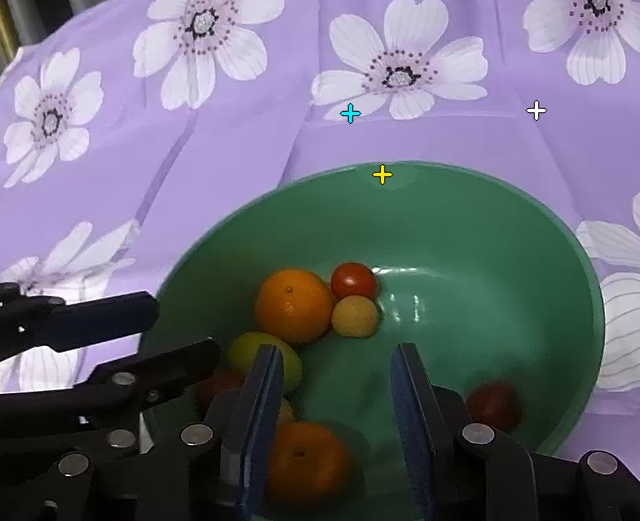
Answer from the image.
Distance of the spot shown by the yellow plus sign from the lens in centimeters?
24.4 cm
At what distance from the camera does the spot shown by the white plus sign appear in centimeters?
41.9 cm
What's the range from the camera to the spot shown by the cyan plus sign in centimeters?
46.8 cm
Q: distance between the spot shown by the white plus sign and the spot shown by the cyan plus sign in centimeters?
22.0 cm
